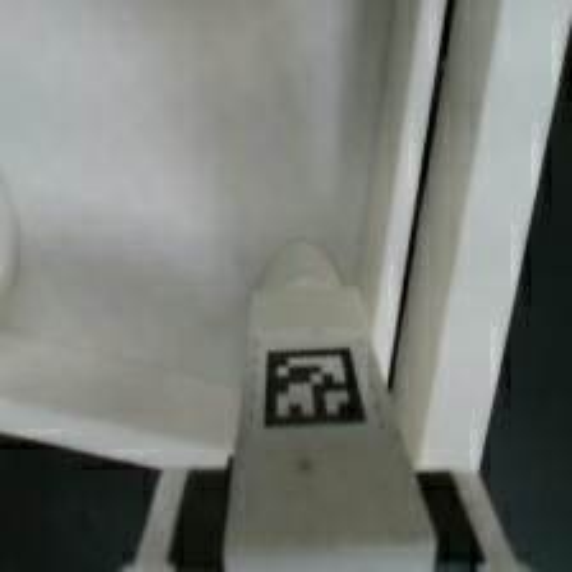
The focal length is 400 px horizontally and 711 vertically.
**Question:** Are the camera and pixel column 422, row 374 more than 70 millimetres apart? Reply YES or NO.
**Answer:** YES.

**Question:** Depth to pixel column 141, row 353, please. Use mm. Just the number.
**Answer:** 147

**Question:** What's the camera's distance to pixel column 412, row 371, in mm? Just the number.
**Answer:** 138

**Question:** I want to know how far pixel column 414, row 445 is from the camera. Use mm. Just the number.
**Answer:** 134

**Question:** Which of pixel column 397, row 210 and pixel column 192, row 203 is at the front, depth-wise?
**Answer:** pixel column 397, row 210

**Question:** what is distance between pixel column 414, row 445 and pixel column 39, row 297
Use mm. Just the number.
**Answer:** 132

